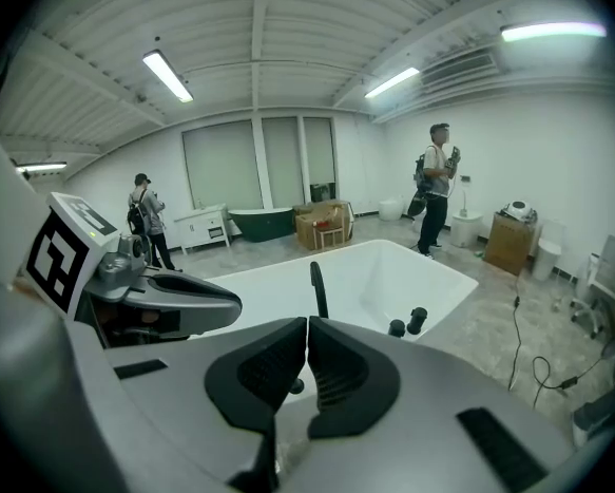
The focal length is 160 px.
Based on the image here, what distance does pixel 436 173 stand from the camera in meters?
1.399

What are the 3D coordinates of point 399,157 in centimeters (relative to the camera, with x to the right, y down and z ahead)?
(233.5, -224.4, 335.3)

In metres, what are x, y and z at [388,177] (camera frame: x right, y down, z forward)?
(2.267, -1.905, 3.905)

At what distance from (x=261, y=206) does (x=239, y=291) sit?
2.942m

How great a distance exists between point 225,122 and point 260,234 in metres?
2.559

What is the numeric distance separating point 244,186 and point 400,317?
3614 mm

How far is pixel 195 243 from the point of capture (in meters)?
2.853

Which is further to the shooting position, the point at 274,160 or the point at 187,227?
the point at 274,160

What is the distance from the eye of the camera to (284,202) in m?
3.697

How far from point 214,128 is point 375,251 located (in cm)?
389.9

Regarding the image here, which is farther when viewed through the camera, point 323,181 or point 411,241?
point 323,181

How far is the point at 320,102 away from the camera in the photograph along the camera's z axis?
2.723 metres

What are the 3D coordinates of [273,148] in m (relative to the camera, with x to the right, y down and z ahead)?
(-0.771, -2.196, 3.172)

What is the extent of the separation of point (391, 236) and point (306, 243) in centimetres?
161.3

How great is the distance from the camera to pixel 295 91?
234.6 cm

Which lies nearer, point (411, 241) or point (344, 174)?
point (411, 241)

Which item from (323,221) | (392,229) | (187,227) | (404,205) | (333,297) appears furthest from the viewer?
(404,205)

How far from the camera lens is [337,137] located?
10.922 ft

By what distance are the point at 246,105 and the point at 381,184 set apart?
385.4 cm

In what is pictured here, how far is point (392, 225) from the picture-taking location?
332.2 cm

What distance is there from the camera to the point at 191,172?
2839mm

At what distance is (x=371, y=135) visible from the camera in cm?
347.9

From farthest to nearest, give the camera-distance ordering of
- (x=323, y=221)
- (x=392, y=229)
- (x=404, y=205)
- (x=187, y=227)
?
(x=404, y=205), (x=392, y=229), (x=187, y=227), (x=323, y=221)
